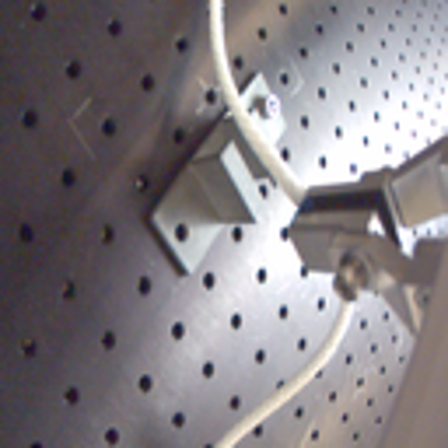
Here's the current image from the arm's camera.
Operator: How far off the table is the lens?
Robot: 14.9 centimetres
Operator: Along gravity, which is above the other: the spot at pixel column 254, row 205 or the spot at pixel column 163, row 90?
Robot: the spot at pixel column 254, row 205
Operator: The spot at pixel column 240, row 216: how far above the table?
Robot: 1.9 centimetres
